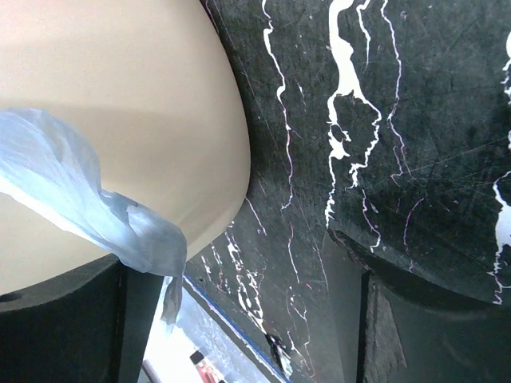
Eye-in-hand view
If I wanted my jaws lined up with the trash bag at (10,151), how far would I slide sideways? Around 5.5 centimetres to the left.
